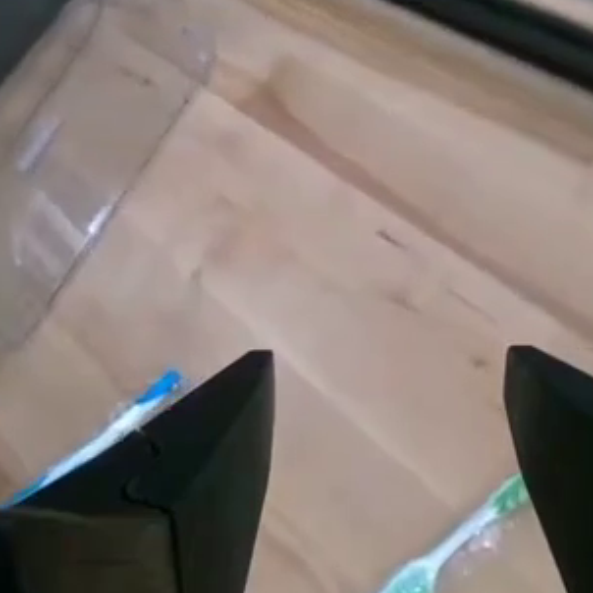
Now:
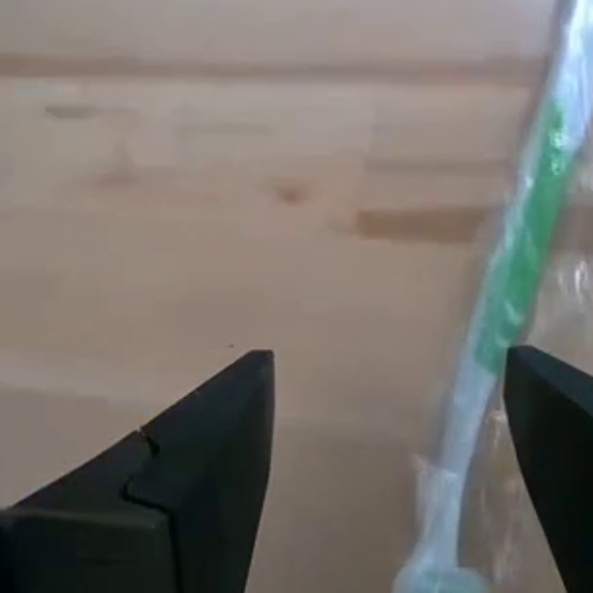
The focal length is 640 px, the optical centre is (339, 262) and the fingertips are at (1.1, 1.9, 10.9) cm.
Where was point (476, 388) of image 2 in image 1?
[485, 516]
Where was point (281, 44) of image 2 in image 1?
[522, 261]
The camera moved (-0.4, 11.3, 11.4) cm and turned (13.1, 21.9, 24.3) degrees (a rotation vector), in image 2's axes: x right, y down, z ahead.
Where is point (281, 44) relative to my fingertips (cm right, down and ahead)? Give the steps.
Match in image 1: (522, 261)
Lens distortion: small
With the camera's turn undone = (522, 261) rotated by (-13.1, -21.9, -24.3) degrees = (294, 381)
Shift in y = 381 − 44 = 337 px
Pixels from centre = 381 − 262 = 119 px
Depth = (focal length × move down − pixels from centre × move ahead) ÷ shift = (640 × 11.3 − 119 × 11.4) ÷ 337 = (7232 − 1356.6) ÷ 337 = 5875.4 ÷ 337 = 17.4 cm
Right of the camera = (x − centre x) × depth ÷ focal length = (281 − 339) × 17.4 ÷ 640 = -1.6 cm
Down from the camera = (y − centre y) × depth ÷ focal length = (44 − 262) × 17.4 ÷ 640 = -5.9 cm
Offset = (right, down, depth) − fingertips = (-1.6, -5.9, 17.4) − (1.1, 1.9, 10.9) = (-2.7, -7.8, 6.5) cm
Would the fingertips close on that exact spot? no
